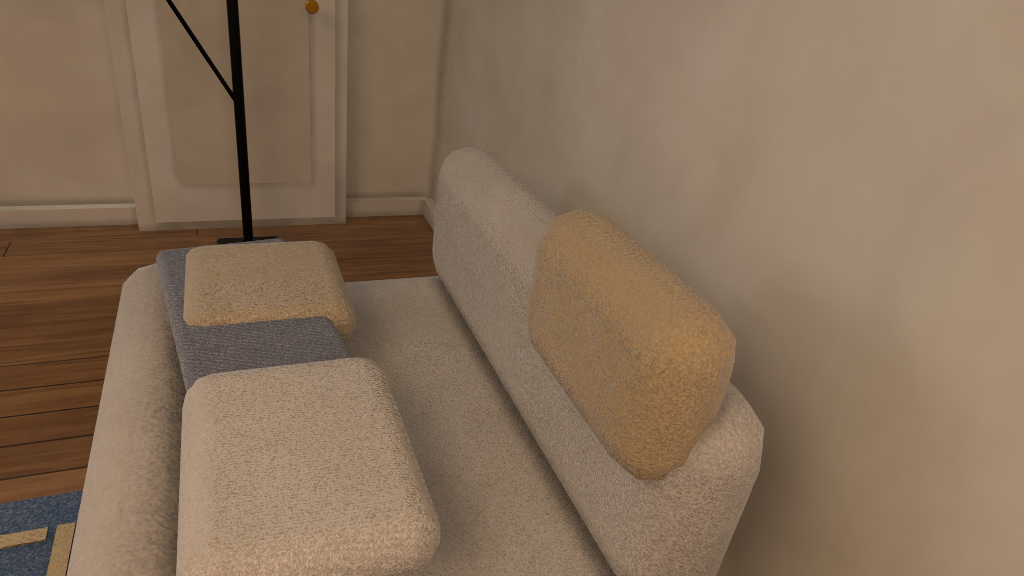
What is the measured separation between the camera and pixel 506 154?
9.206ft

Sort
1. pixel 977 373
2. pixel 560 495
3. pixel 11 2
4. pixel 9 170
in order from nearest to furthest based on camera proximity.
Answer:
1. pixel 977 373
2. pixel 560 495
3. pixel 11 2
4. pixel 9 170

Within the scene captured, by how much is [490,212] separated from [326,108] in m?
1.826

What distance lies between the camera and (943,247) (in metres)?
1.111

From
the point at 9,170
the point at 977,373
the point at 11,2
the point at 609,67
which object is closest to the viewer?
the point at 977,373

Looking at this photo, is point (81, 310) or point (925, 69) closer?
point (925, 69)

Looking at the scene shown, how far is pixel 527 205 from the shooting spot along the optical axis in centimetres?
172.3

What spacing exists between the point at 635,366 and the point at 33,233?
10.381ft

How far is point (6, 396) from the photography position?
2136mm

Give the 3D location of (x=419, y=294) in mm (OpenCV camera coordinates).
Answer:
(-300, 21, 2162)

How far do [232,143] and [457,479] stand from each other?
2.326 metres

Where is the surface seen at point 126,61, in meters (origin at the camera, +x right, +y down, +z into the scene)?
(-1.649, -0.969, 2.852)

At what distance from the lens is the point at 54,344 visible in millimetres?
2393

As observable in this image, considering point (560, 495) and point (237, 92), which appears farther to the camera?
point (237, 92)

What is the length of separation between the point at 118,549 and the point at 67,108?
102.94 inches

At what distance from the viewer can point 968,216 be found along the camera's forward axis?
3.510 ft

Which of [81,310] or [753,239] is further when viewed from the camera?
[81,310]

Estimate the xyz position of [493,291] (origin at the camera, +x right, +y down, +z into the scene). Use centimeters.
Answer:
(-4.8, 0.9, 172.0)

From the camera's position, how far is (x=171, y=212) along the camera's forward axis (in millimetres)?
3208

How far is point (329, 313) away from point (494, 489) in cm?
58.8

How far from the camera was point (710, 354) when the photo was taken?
0.979 meters

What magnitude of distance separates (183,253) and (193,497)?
3.005ft

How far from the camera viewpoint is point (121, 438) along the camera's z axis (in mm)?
1332
